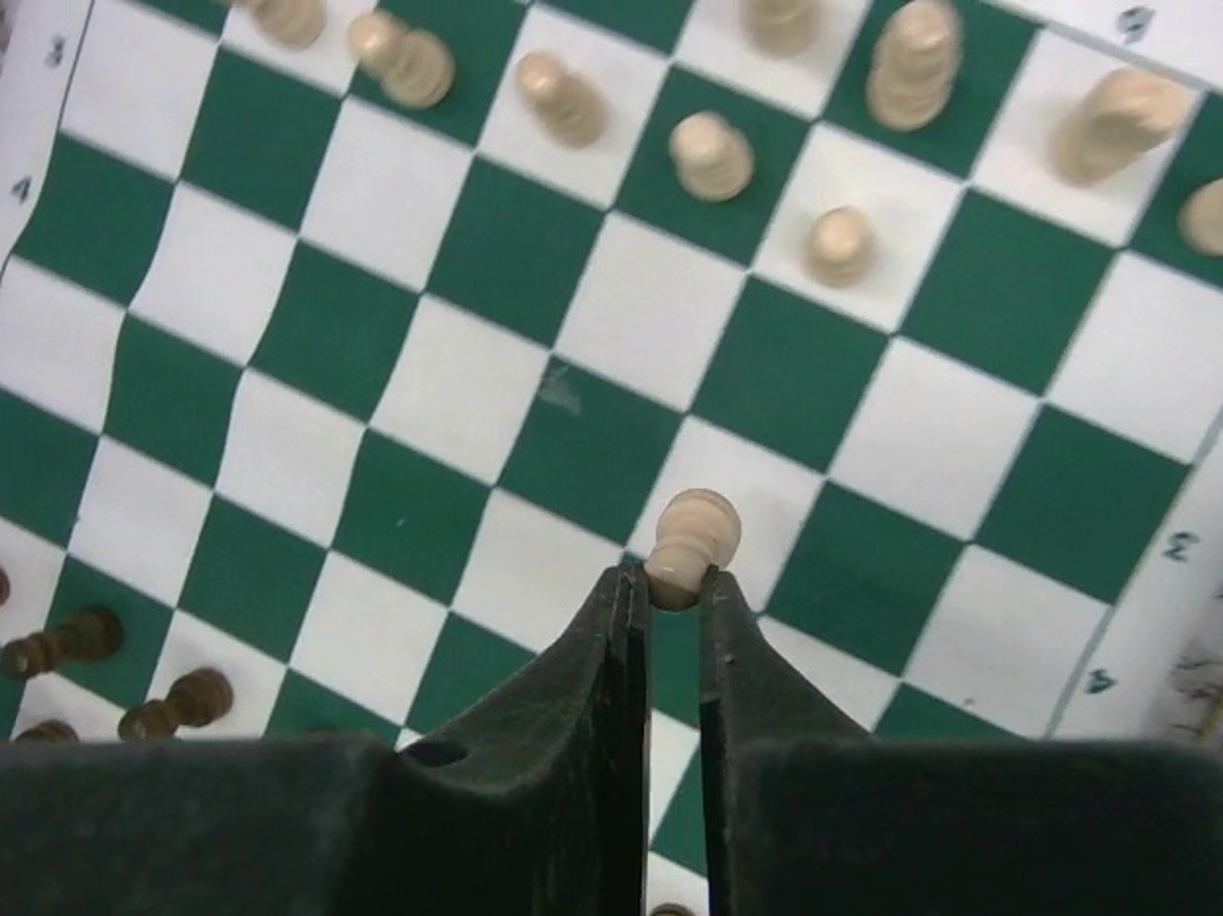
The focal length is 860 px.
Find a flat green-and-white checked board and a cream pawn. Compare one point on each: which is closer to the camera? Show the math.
Flat green-and-white checked board: pixel (658, 304), depth: about 20.6 cm
Cream pawn: pixel (692, 536), depth: about 15.1 cm
Compare the depths: 15.1 < 20.6
Closer to the camera: cream pawn
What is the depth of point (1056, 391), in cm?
19.5
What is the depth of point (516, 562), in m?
0.221
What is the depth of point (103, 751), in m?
0.034
